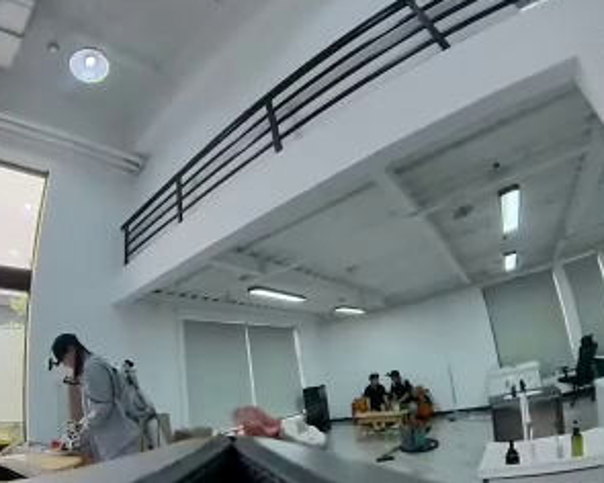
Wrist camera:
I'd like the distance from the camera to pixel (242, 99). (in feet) 10.3
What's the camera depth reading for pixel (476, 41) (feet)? 5.4
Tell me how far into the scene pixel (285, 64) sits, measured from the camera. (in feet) 9.4
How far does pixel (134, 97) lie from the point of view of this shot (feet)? 13.9
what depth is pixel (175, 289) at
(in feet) 13.6
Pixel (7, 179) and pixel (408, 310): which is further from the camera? pixel (408, 310)
